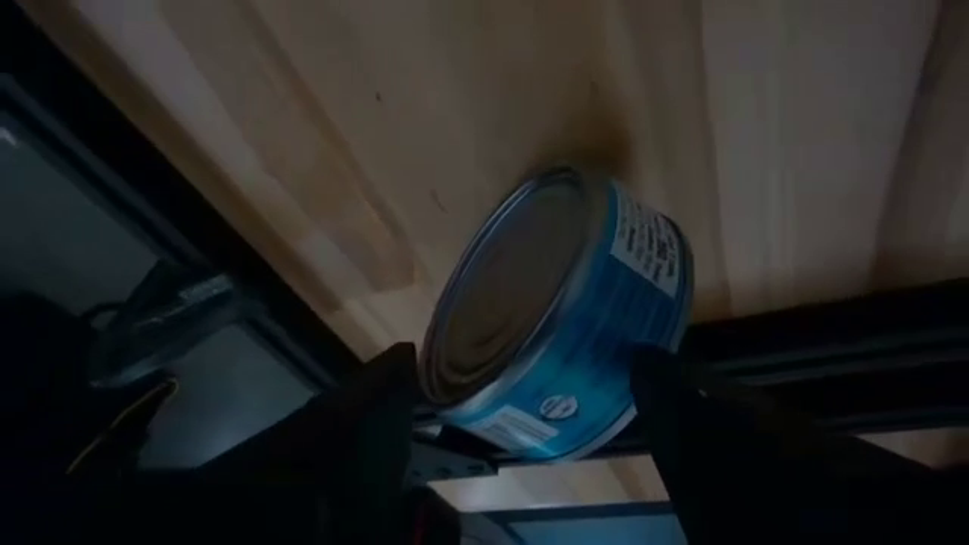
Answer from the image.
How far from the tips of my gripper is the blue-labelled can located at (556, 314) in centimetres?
1.5 centimeters
